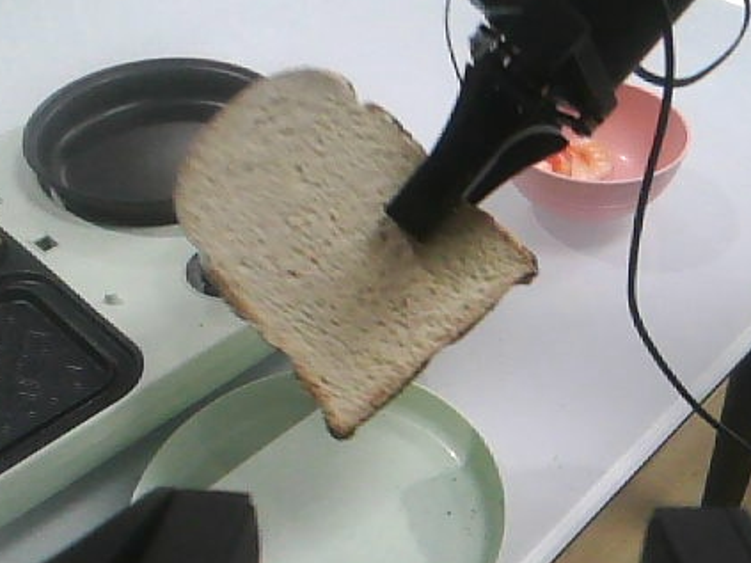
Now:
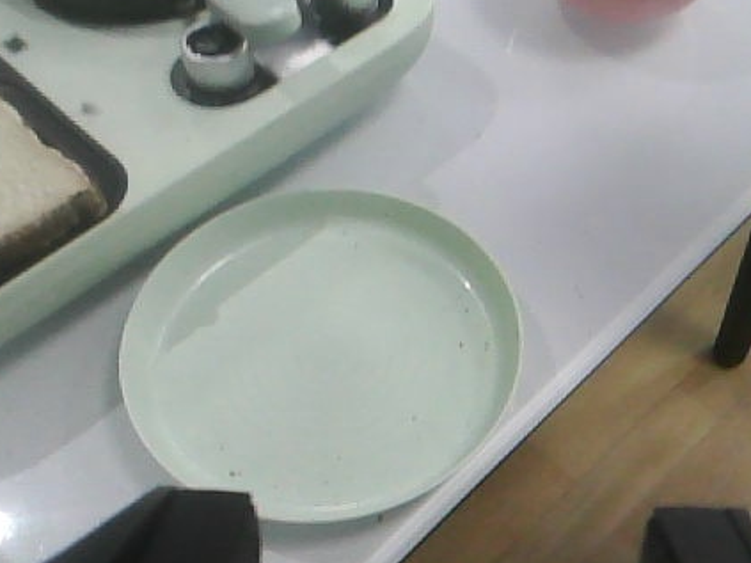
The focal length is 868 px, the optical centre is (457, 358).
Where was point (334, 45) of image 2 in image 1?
hidden
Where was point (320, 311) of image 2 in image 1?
[317, 481]
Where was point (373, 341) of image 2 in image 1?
[367, 509]
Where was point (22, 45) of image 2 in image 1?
[52, 244]
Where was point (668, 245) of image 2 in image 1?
[641, 418]
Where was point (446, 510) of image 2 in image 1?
out of view
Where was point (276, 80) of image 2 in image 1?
hidden
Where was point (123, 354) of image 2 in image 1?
hidden
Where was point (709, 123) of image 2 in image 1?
[671, 309]
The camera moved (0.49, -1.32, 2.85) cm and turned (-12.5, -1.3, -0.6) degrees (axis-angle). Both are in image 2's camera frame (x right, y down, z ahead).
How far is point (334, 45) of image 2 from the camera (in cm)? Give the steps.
Match in image 1: hidden, so can't triangulate
Estimated depth ≈ 45.5 cm
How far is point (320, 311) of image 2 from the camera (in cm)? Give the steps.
Match in image 1: (317, 481)
Lens distortion: small
Without the rotation = (317, 481) rotated by (12.5, 1.3, 0.6) degrees = (338, 289)
Disparity in y = 289 − 311 = -22 px
Pixels from centre = 289 − 358 = -69 px
Depth = (focal length × move down − pixels from centre × move ahead) / disparity = (868 × (-1.32) − (-69) × 2.85) / (-22) = (-1145.76 − (-196.65)) / (-22) = -949.11 / (-22) = 43.1 cm
